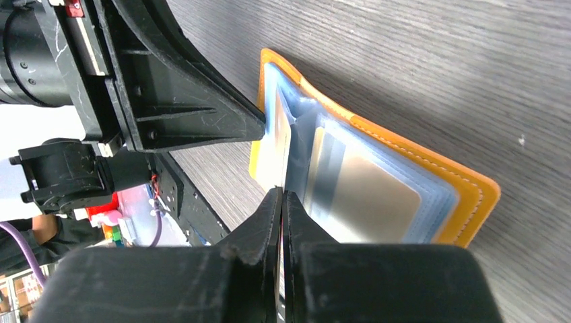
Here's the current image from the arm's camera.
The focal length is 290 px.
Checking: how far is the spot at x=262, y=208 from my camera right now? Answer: Looks like 0.111 metres.
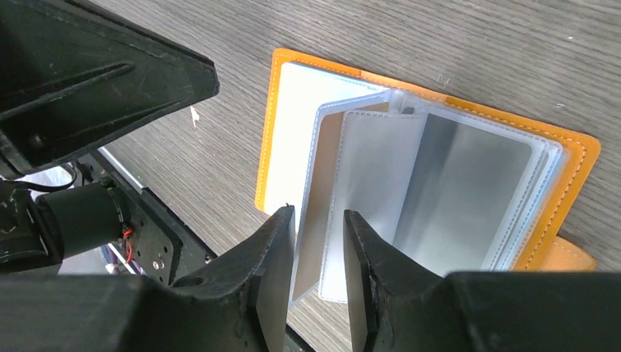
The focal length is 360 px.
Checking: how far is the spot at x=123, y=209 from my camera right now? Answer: Looks like 0.345 metres.
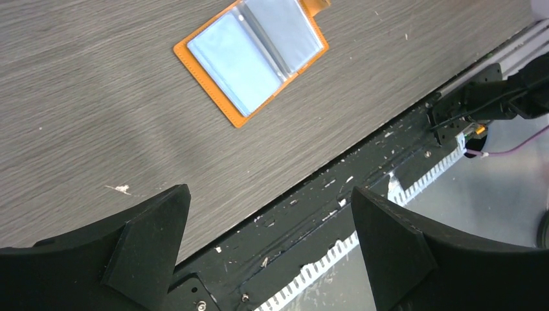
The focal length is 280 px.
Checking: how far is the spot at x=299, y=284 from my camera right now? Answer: Looks like 0.368 metres.
